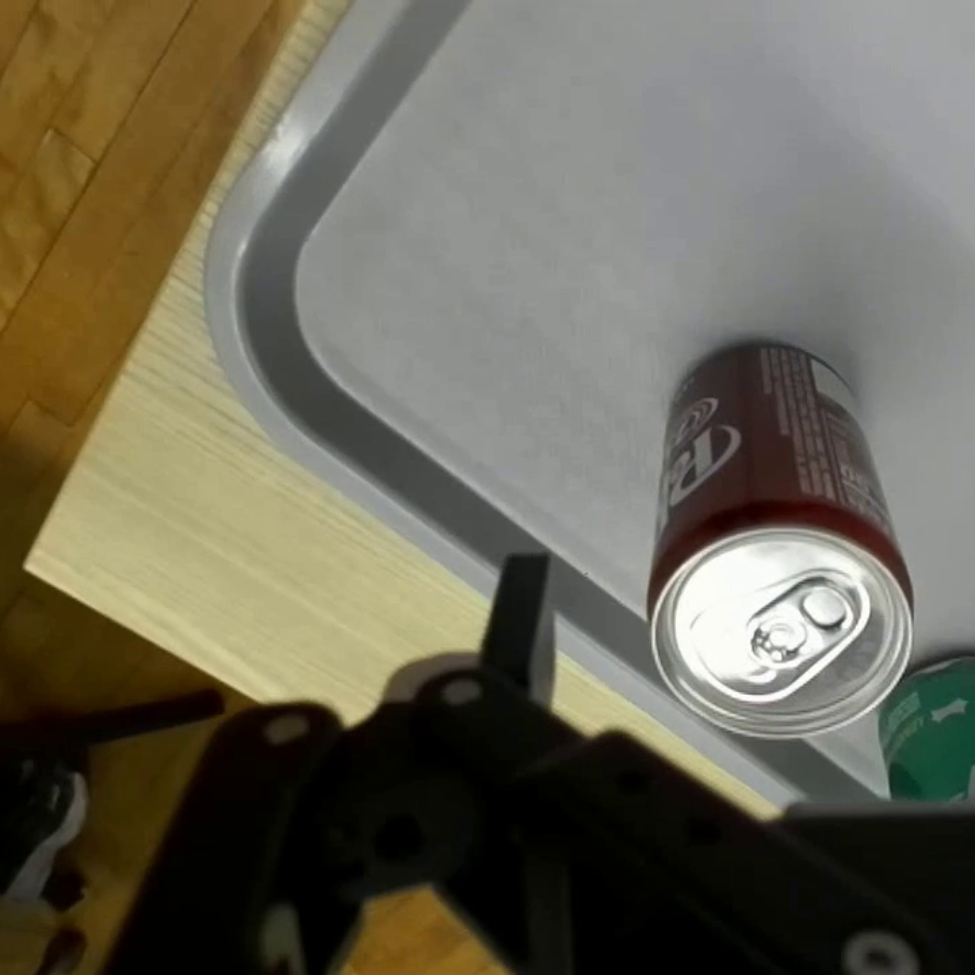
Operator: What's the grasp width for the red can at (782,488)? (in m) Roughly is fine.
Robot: approx. 0.05 m
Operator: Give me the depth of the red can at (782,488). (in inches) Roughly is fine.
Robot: approx. 8 in
